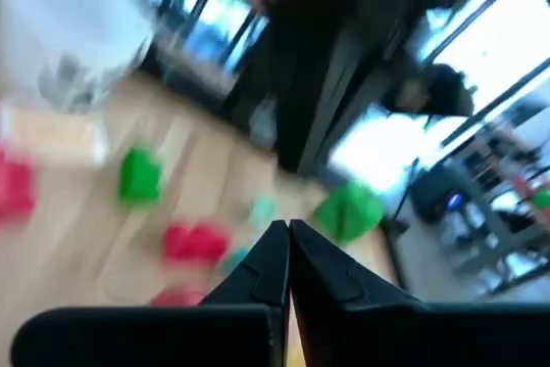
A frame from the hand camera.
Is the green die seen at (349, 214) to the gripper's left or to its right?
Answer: It's right for the green die seen at (349, 214).
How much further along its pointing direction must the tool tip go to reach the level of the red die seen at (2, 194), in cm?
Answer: 13.5 cm more.
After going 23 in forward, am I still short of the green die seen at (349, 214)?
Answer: no
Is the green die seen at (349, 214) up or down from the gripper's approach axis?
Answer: It's down in the gripper's frame.
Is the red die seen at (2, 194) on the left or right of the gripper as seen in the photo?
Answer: The red die seen at (2, 194)? left.
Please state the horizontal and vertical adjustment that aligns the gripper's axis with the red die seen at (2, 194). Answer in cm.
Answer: You'd move 20.9 cm to the left and 4.1 cm down.
